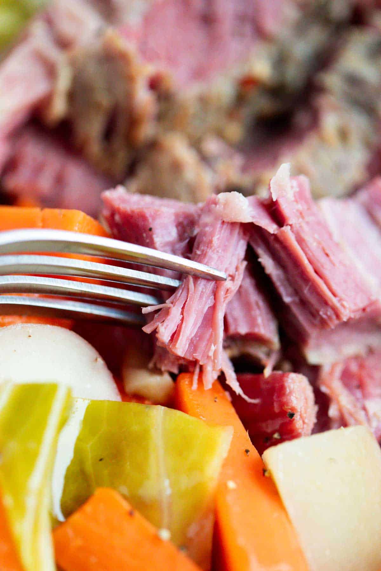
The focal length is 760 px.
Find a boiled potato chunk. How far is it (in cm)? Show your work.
Location: (145, 375)
Edge pixels: (126, 347), (165, 404)
Apparent size = √((165 - 126)² + (404 - 347)²) = 69 px
Actual size ≈ 1.7 cm
Depth = focal length · actual size / apparent size = 760 · 1.7 / 69 = 18.7 cm
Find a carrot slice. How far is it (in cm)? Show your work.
Location: (71, 221)
Edge pixels: (42, 214), (106, 232)
Apparent size = √((106 - 42)² + (232 - 214)²) = 66 px
Actual size ≈ 1.7 cm
Depth = focal length · actual size / apparent size = 760 · 1.7 / 66 = 19.6 cm
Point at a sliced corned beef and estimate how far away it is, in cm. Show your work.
Location: (204, 296)
Edge pixels: (188, 361), (219, 196)
Apparent size = √((219 - 188)² + (361 - 196)²) = 168 px
Actual size ≈ 3.9 cm
Depth = focal length · actual size / apparent size = 760 · 3.9 / 168 = 17.6 cm
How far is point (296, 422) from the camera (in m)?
0.181
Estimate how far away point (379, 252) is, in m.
0.211
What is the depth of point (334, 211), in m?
0.211
